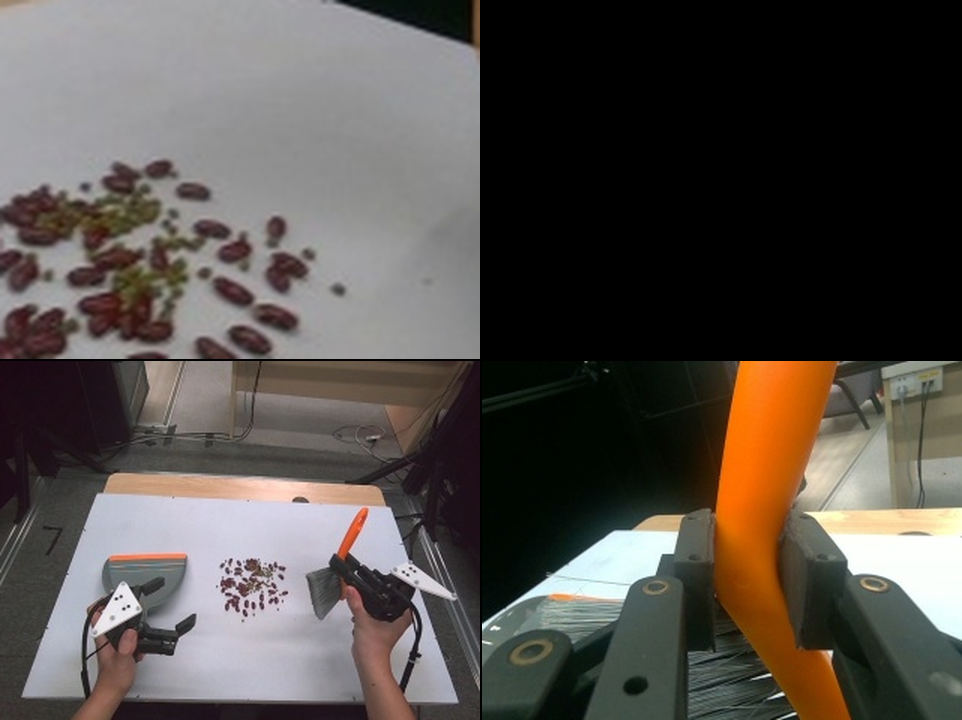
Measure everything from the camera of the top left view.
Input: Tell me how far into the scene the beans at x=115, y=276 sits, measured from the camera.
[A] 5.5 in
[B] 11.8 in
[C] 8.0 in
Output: [B] 11.8 in
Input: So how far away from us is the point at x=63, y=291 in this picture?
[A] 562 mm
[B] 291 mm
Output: [B] 291 mm
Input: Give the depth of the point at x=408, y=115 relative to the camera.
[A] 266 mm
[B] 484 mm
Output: [B] 484 mm
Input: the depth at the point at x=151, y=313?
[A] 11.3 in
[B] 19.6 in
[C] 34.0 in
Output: [A] 11.3 in
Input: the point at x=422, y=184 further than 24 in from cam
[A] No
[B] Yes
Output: [A] No
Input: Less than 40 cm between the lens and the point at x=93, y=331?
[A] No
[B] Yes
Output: [B] Yes
